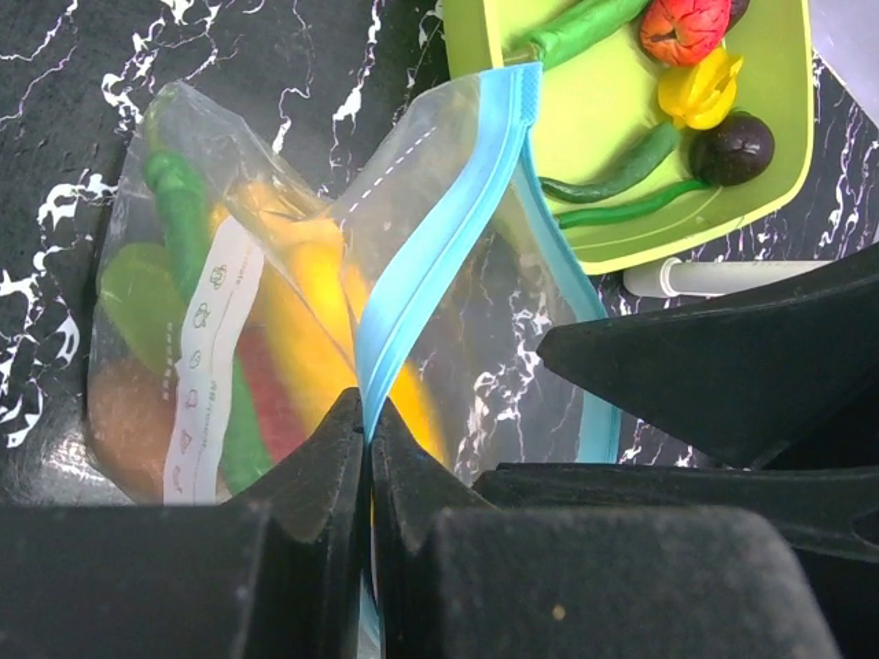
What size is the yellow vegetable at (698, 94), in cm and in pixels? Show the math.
True size: about 6.5 cm
Edges: (664, 109), (735, 79)
Size in pixels = sqrt((735 - 664)^2 + (109 - 79)^2) = 77 px
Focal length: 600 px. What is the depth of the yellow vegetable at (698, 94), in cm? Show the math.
Distance from the camera = focal length * true size / size in pixels = 600 * 6.5 / 77 = 50.6 cm
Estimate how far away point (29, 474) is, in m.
0.33
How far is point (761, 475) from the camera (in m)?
0.11
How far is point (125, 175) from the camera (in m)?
0.34
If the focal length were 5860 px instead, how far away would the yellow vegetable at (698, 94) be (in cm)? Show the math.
Distance from the camera = focal length * true size / size in pixels = 5860 * 6.5 / 77 = 494.7 cm
